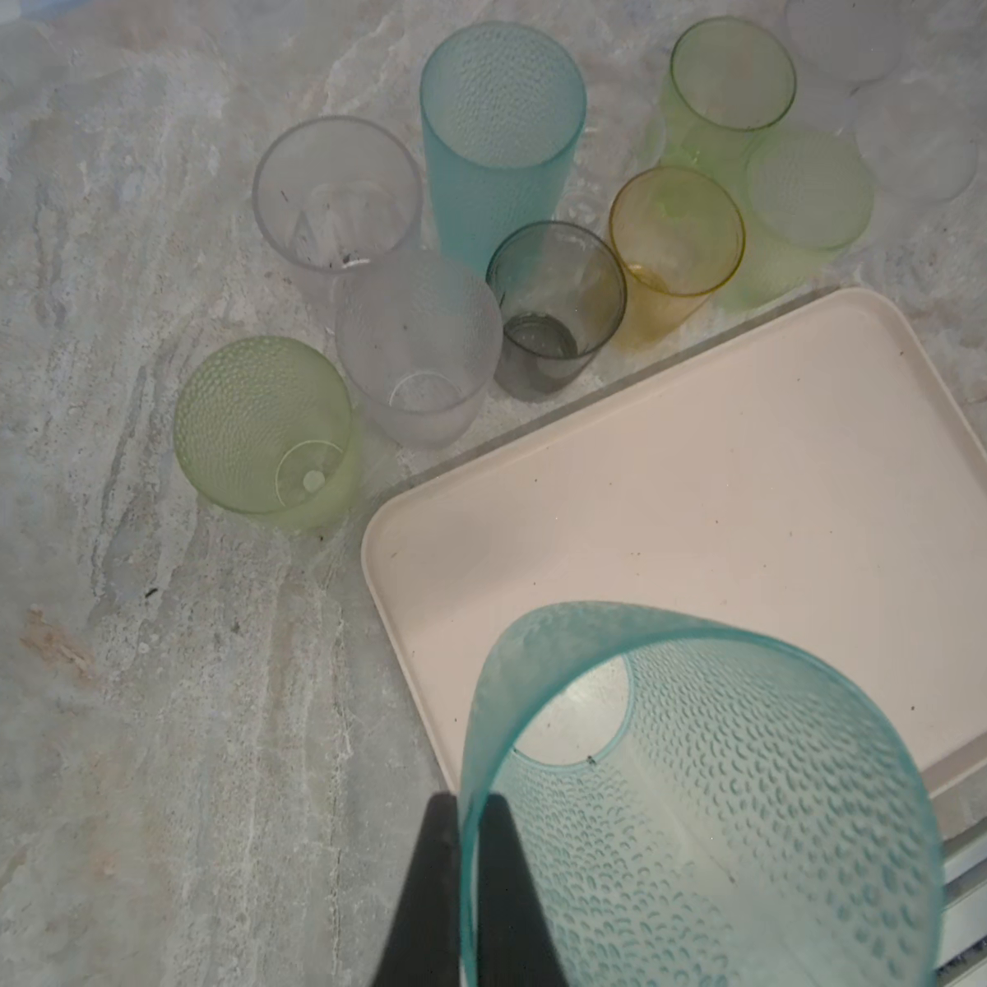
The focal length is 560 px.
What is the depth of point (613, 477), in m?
0.347
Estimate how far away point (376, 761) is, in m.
0.311
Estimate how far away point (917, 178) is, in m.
0.404
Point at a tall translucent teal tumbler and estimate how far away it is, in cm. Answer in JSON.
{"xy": [502, 97], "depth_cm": 26.5}
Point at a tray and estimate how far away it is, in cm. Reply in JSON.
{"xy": [777, 491], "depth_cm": 35.0}
